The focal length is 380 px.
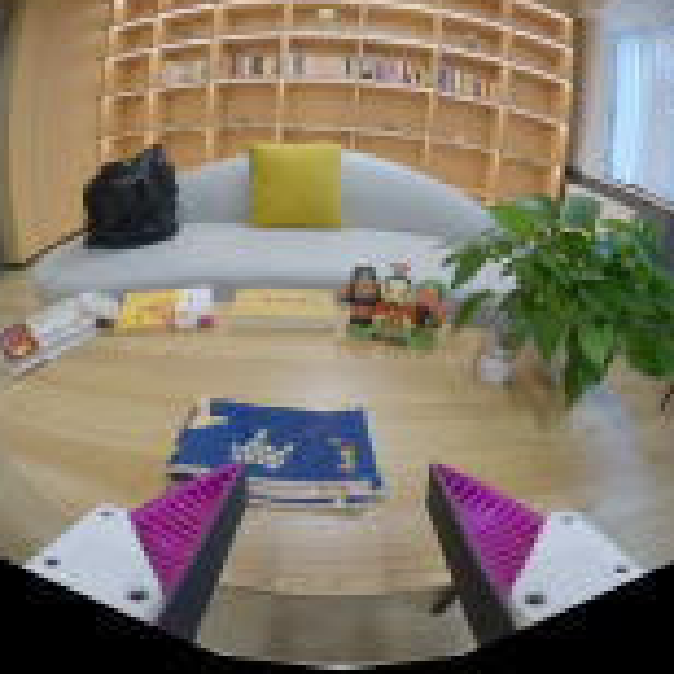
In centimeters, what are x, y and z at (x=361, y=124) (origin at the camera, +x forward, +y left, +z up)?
(268.9, -18.6, 167.0)

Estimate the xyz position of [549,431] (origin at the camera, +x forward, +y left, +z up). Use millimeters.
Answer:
(533, -338, -154)

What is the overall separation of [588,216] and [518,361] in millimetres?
320

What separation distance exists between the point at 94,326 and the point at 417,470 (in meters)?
0.635

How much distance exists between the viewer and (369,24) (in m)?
2.175

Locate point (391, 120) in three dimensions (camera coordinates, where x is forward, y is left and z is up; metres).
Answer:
(2.667, -0.431, 1.711)

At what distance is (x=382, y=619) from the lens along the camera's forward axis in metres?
0.669

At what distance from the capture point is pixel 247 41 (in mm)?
2232

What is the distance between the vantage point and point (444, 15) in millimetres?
1957

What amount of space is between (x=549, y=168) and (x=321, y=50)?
2133 millimetres

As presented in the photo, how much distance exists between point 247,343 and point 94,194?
3.023ft

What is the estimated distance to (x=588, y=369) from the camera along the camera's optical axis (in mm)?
432

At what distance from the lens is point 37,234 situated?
2.015m

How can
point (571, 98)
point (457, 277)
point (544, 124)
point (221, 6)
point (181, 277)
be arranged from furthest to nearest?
point (544, 124) → point (571, 98) → point (221, 6) → point (181, 277) → point (457, 277)

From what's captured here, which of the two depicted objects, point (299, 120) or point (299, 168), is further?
point (299, 120)

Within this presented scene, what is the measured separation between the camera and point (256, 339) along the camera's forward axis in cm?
69.6

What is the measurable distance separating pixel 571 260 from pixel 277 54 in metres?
2.960

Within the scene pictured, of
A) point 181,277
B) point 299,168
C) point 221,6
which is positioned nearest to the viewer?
point 181,277

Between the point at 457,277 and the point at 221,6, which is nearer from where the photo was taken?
the point at 457,277

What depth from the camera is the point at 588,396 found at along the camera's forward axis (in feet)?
2.006

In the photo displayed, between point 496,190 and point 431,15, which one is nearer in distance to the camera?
point 431,15

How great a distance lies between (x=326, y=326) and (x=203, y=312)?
0.245m

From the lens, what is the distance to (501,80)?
90.30 inches
